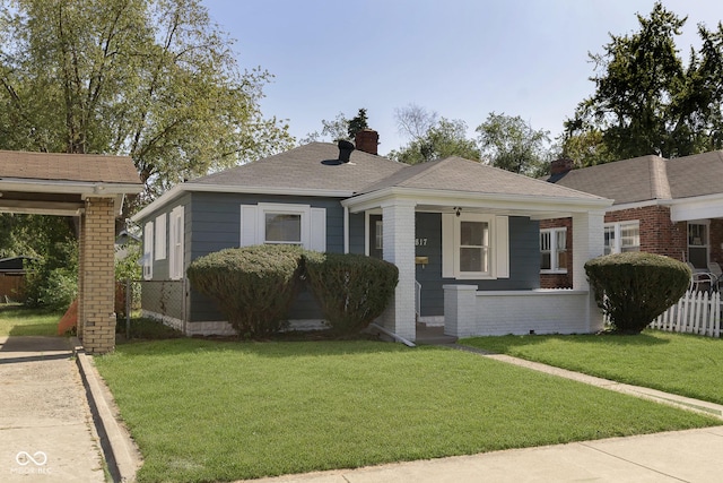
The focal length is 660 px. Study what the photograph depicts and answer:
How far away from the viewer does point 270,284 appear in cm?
1158

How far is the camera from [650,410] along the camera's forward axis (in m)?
7.02

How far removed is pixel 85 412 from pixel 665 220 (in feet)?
50.1

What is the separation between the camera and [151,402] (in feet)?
22.8

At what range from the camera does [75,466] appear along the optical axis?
5188 mm

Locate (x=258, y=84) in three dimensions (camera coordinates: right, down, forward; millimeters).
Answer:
(-4791, -7278, 30656)

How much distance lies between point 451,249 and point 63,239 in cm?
1830

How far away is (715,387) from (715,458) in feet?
10.2

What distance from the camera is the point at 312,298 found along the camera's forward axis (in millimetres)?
14039

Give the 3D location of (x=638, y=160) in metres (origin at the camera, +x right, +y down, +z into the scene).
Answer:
(9.00, -2.64, 21.45)

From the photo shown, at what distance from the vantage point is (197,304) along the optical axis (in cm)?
1333

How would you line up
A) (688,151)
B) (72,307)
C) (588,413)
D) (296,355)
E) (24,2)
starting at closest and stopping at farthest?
(588,413)
(296,355)
(72,307)
(24,2)
(688,151)

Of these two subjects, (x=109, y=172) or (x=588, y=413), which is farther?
(x=109, y=172)

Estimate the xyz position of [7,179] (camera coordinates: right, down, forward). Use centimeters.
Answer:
(-543, -95, 1014)

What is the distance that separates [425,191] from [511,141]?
4065 cm

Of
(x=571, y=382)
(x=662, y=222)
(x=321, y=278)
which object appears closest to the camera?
(x=571, y=382)

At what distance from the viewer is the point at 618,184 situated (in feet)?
65.5

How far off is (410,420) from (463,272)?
9543mm

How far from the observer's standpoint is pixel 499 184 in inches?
551

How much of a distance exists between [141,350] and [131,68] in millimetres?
17387

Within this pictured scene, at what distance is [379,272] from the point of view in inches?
478

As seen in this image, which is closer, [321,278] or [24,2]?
[321,278]

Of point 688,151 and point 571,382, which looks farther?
point 688,151
